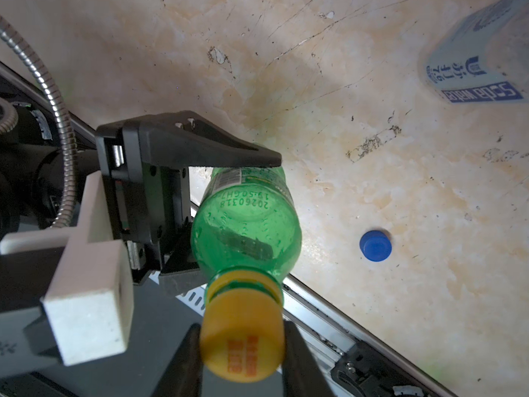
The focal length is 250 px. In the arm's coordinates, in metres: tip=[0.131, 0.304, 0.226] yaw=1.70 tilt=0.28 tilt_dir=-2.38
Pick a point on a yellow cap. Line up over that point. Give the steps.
Yellow cap: pixel (241, 338)
Where the gripper would land: (244, 340)
Error right in the image: about 0.002 m
Error up in the image: about 0.014 m
Image right, in the arm's axes = (cos(yaw), sin(yaw)) = (cos(1.70), sin(1.70)) = (-0.129, 0.992)
Image up, in the arm's axes = (-sin(yaw), cos(yaw)) = (-0.992, -0.129)
Move = error right * image right + error up * image up = 0.002 * (-0.129, 0.992) + 0.014 * (-0.992, -0.129) = (-0.014, 0.000) m
Target = tip + move = (0.131, 0.304) + (-0.014, 0.000) = (0.117, 0.304) m
Length of the move = sqrt((-0.014)^2 + 0.000^2) = 0.014 m
Lined up before the move (within 0.02 m)? 0.014 < 0.02, so yes
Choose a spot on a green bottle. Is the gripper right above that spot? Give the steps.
Green bottle: pixel (246, 234)
Where the gripper would land: (244, 340)
Error right in the image: about -0.004 m
Error up in the image: about 0.029 m
Image right, in the arm's axes = (cos(yaw), sin(yaw)) = (cos(1.70), sin(1.70)) = (-0.129, 0.992)
Image up, in the arm's axes = (-sin(yaw), cos(yaw)) = (-0.992, -0.129)
Move = error right * image right + error up * image up = -0.004 * (-0.129, 0.992) + 0.029 * (-0.992, -0.129) = (-0.028, -0.008) m
Target = tip + move = (0.131, 0.304) + (-0.028, -0.008) = (0.103, 0.296) m
Length of the move = sqrt((-0.028)^2 + (-0.008)^2) = 0.029 m
Lined up (within 0.02 m)? 0.029 >= 0.02, so no
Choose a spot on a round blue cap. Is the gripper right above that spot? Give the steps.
Round blue cap: pixel (376, 247)
Where the gripper would land: (244, 340)
Error right in the image: about 0.118 m
Error up in the image: about -0.047 m (as if seen from straight overhead; perspective puts the point's pixel above the landing spot)
Image right, in the arm's axes = (cos(yaw), sin(yaw)) = (cos(1.70), sin(1.70)) = (-0.129, 0.992)
Image up, in the arm's axes = (-sin(yaw), cos(yaw)) = (-0.992, -0.129)
Move = error right * image right + error up * image up = 0.118 * (-0.129, 0.992) + (-0.047) * (-0.992, -0.129) = (0.031, 0.123) m
Target = tip + move = (0.131, 0.304) + (0.031, 0.123) = (0.162, 0.427) m
Length of the move = sqrt(0.031^2 + 0.123^2) = 0.127 m
Lined up (within 0.02 m)? 0.127 >= 0.02, so no
